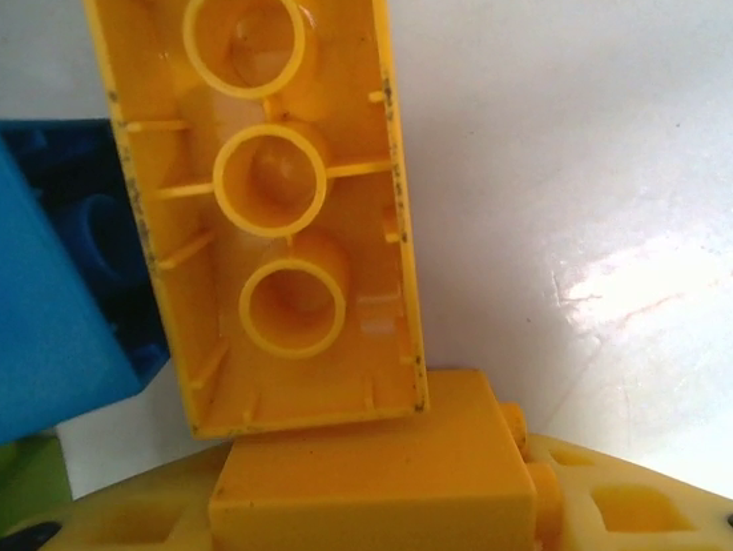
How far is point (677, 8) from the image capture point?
0.246 feet

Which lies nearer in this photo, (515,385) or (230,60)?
(230,60)

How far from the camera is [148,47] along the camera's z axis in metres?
0.065

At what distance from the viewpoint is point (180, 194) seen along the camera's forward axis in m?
0.064

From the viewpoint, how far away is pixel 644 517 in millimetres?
70

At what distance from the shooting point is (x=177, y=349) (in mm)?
66

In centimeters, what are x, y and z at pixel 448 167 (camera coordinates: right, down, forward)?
(1.3, -1.7, 8.2)

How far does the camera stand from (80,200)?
64 millimetres

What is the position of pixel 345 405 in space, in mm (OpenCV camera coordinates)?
(-3, 17, 71)

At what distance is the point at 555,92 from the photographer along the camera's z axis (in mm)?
79

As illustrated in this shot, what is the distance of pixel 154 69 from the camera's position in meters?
0.066

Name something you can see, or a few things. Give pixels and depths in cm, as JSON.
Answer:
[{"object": "small yellow block", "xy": [375, 490], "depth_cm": 6.2}, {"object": "blue brick", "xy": [29, 312], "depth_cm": 5.6}, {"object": "long yellow brick", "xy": [269, 205], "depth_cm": 7.0}]

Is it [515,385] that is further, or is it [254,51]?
[515,385]

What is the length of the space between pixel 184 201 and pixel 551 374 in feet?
0.222

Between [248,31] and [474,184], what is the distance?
4.0 centimetres

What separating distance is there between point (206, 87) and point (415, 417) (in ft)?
0.180

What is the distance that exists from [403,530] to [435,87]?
0.201ft
